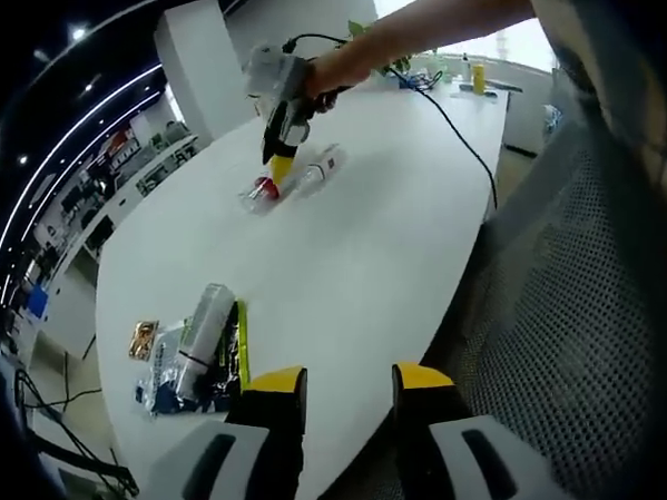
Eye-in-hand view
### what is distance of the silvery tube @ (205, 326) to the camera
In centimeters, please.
Roughly 19.3 centimetres.

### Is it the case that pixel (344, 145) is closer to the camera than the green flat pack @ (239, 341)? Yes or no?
No.

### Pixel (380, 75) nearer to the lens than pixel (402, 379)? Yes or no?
No.

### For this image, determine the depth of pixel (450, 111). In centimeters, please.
It's 51.1 centimetres away.

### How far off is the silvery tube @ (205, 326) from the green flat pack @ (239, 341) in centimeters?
It comes to 3.7 centimetres.

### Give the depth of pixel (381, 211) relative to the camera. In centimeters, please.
27.6 centimetres.

